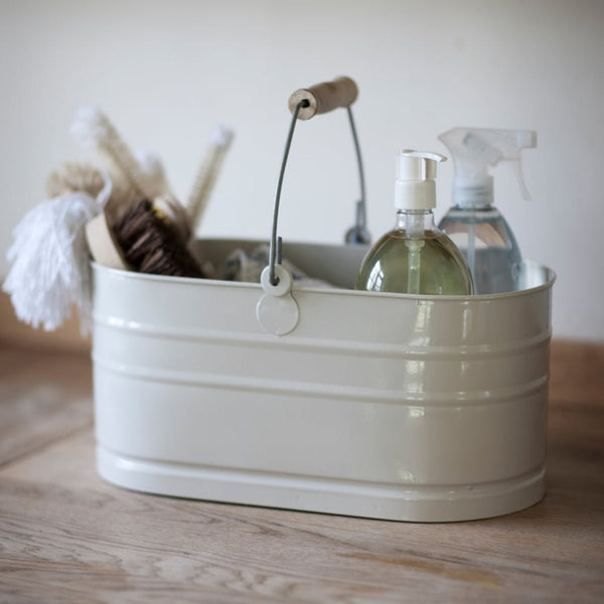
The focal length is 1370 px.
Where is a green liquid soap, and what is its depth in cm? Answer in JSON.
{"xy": [416, 240], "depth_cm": 110.0}
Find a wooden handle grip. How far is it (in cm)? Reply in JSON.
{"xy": [324, 97], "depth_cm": 112.8}
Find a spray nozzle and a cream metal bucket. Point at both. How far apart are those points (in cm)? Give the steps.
Spray nozzle: at (483, 157), depth ≈ 118.6 cm
Cream metal bucket: at (322, 393), depth ≈ 111.5 cm
Difference across the image ≈ 24.4 cm
Depth difference = 118.6 - 111.5 = 7.1 cm
Total distance = sqrt(difference across the image^2 + depth difference^2) = sqrt(24.4^2 + 7.1^2) = 25.4 cm
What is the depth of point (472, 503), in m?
1.126
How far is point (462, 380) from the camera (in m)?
1.095
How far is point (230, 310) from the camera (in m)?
1.123
